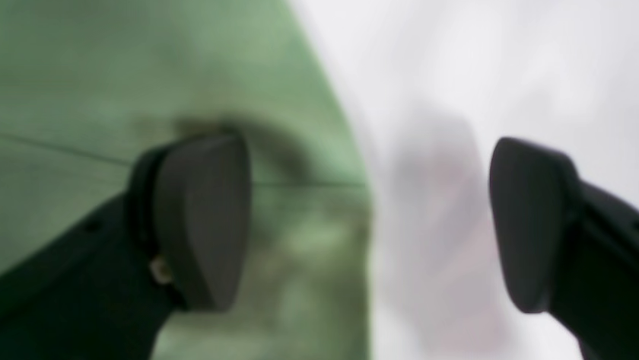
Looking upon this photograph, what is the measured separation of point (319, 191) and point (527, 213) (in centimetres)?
6.5

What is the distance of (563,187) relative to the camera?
0.230 feet

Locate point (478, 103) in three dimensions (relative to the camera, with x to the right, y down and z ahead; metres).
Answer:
(0.050, -0.024, 0.126)

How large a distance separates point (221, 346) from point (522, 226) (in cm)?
10.1

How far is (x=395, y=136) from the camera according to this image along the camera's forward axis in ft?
0.423

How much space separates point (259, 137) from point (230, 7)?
0.137 feet

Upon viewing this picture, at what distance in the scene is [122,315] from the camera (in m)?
0.074

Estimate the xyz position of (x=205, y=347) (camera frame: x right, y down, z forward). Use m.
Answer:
(-0.036, 0.054, 0.137)

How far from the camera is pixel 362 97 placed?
0.131 m

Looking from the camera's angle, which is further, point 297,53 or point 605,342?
point 297,53

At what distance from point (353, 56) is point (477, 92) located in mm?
40

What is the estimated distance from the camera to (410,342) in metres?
0.126

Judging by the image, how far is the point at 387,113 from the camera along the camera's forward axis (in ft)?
0.425

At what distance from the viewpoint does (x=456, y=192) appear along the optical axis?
0.412ft

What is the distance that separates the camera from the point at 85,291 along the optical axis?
6.7 cm

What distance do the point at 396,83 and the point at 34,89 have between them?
0.104 meters

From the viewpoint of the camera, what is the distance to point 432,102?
12.8 centimetres

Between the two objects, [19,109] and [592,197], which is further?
[19,109]

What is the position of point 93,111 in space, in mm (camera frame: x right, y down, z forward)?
(-62, -19, 124)

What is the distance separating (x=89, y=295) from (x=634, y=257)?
0.083 m

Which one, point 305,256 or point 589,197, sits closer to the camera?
point 589,197
